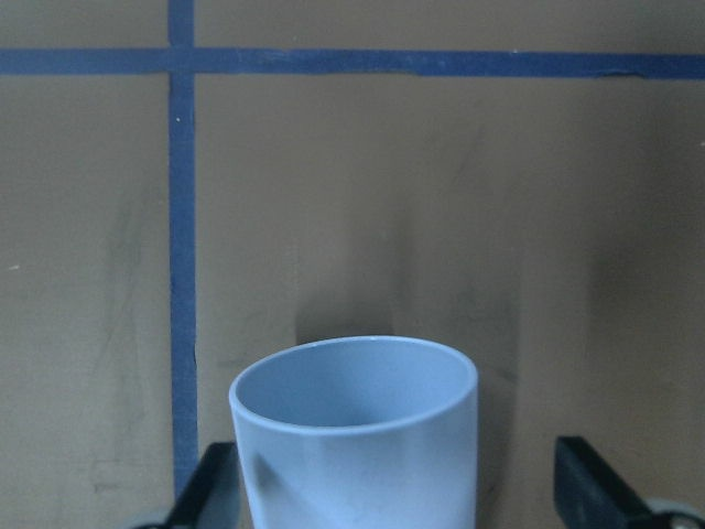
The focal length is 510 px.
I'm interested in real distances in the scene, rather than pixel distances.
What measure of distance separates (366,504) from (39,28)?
20.6 cm

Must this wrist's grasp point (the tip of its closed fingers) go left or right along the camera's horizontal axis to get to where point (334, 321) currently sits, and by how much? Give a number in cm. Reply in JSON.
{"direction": "left", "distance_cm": 2.0}

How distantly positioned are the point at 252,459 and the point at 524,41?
179mm

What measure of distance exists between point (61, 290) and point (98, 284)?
0.049ft

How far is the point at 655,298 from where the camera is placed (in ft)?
0.673

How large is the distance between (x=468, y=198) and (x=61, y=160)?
159 millimetres

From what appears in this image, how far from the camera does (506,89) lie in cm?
19.9

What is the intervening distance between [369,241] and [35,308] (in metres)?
0.134

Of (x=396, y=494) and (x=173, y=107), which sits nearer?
(x=396, y=494)

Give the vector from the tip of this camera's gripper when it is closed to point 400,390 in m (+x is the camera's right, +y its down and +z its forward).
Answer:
(0.006, -0.010, 0.038)

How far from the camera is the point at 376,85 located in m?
0.198

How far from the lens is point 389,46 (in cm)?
19.7

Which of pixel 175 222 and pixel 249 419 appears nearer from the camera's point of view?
pixel 249 419

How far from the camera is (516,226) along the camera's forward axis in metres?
0.202

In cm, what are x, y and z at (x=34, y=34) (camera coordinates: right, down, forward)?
(-12.2, -8.9, 19.5)

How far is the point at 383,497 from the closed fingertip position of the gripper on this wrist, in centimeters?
2.7

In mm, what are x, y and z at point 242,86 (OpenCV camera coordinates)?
(-43, -69, 197)

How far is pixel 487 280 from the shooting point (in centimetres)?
20.4

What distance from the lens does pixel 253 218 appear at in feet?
0.658

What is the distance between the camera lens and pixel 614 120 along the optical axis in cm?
20.0

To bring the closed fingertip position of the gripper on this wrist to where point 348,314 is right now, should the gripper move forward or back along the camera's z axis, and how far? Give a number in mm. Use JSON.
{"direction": "forward", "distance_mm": 43}

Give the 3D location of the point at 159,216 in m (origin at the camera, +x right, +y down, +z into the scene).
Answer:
(-0.076, -0.019, 0.200)

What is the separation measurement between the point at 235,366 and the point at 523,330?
116 mm

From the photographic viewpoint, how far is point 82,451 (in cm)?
20.5
